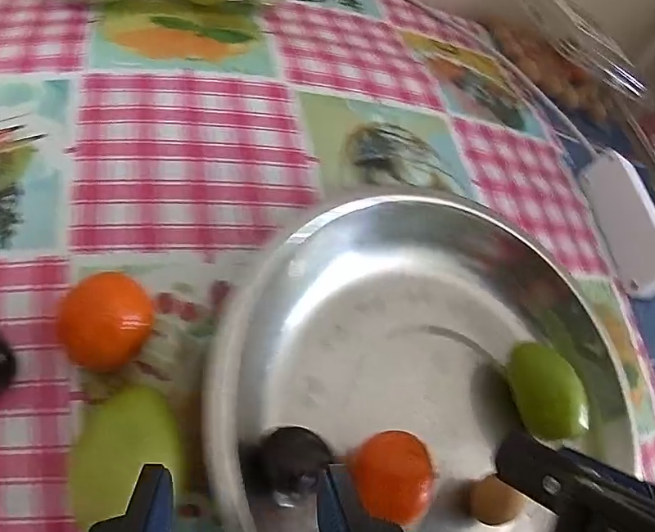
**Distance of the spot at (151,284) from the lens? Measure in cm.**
around 20.2 centimetres

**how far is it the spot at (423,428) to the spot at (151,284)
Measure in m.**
around 0.137 metres

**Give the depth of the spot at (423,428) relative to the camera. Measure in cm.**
around 21.9 centimetres

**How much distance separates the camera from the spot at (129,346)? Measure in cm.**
around 16.2 centimetres

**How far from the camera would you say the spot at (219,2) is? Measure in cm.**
around 32.6 centimetres

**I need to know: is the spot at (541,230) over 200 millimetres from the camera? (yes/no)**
yes

